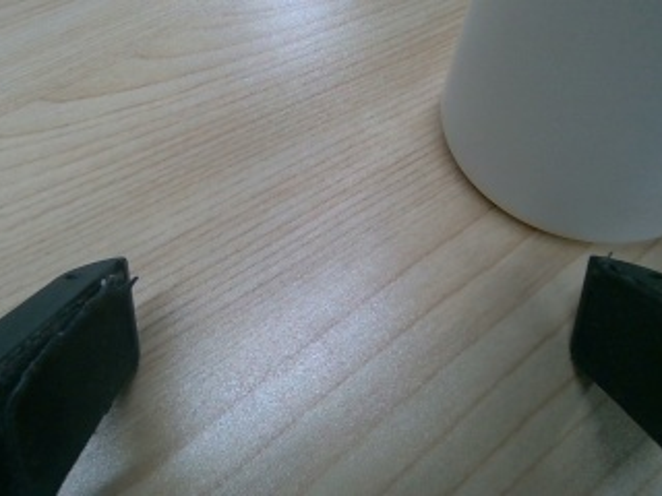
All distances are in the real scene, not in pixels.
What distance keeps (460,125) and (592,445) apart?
0.262 ft

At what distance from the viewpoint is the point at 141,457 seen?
9.0 cm

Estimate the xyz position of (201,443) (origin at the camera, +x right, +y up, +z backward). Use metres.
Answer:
(-0.027, -0.041, -0.092)

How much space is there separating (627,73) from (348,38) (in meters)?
0.09

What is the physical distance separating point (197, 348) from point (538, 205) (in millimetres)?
88

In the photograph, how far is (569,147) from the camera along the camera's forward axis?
0.316 feet

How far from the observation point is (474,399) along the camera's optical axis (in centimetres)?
10.0

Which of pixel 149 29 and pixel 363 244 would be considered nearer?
pixel 363 244

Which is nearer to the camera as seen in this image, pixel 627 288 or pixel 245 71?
pixel 627 288

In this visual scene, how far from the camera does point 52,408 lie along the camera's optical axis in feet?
0.20

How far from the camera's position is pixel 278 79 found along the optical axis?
0.444ft

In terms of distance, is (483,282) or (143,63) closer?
(483,282)

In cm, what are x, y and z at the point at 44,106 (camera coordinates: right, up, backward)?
(-8.4, 4.1, -12.6)

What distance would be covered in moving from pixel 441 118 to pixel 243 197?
60mm

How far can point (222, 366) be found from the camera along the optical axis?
9.8cm

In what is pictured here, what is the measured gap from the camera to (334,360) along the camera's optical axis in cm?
10.1

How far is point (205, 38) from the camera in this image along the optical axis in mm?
141

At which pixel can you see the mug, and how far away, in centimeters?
(603, 102), 8.5 centimeters
